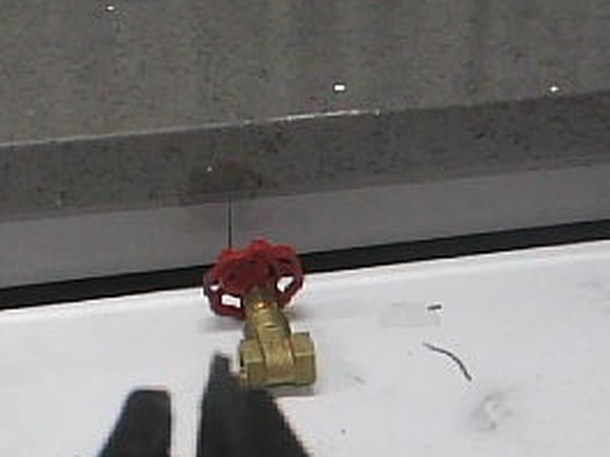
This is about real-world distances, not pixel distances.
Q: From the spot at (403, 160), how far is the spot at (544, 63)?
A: 0.104 m
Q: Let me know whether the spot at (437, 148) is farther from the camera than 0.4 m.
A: yep
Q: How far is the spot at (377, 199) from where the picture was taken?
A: 0.620 m
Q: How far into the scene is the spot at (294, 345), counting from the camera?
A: 0.531 m
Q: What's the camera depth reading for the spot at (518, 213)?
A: 0.647 m
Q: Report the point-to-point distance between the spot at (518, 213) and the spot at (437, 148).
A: 0.073 m
